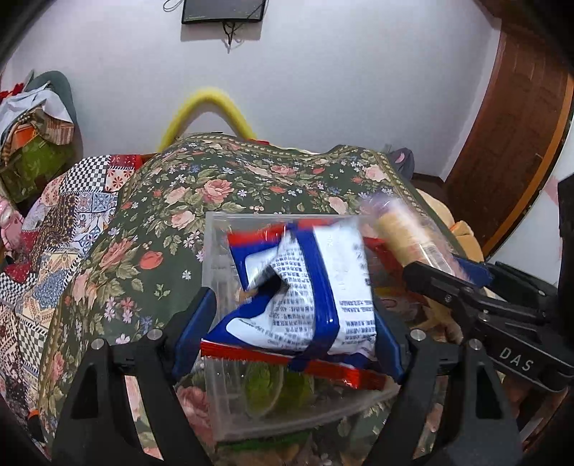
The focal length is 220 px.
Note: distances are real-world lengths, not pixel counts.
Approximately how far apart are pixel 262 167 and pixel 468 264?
411mm

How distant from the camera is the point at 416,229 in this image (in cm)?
13.5

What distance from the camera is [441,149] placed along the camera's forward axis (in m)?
1.574

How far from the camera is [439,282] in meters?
0.102

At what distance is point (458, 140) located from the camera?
148.6 centimetres

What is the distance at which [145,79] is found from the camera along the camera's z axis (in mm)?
776

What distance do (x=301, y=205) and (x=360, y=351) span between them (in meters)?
0.246

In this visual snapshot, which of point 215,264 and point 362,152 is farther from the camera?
point 362,152

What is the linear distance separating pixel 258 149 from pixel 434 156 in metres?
1.876

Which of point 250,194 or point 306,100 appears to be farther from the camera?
point 306,100

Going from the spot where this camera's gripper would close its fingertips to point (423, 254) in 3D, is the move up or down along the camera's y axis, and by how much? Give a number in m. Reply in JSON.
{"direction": "up", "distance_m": 0.019}

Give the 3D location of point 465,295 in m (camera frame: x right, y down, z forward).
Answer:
(0.091, 0.033, 0.082)

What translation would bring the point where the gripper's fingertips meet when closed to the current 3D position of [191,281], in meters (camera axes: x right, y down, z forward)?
(-0.095, 0.015, 0.071)

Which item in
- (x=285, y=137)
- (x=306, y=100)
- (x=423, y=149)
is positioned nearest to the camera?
(x=306, y=100)

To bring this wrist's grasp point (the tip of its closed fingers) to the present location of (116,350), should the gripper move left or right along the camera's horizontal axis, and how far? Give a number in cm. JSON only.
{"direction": "left", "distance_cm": 6.6}

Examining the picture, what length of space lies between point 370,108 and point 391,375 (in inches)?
60.32

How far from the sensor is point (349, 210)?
1.173ft

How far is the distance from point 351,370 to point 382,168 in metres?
0.476

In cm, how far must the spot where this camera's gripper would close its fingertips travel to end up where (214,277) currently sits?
5.0

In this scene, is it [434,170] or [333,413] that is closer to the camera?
[333,413]

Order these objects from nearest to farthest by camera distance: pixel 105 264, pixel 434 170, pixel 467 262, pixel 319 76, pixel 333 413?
pixel 333 413, pixel 467 262, pixel 105 264, pixel 319 76, pixel 434 170

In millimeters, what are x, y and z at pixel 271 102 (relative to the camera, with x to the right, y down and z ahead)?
(-92, -731, 1096)

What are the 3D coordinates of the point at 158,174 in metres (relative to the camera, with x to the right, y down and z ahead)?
(-0.238, -0.105, 0.348)

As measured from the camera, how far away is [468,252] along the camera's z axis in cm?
30.5

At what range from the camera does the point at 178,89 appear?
0.894 metres

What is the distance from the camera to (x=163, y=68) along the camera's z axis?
0.773 metres

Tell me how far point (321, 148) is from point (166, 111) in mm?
1015
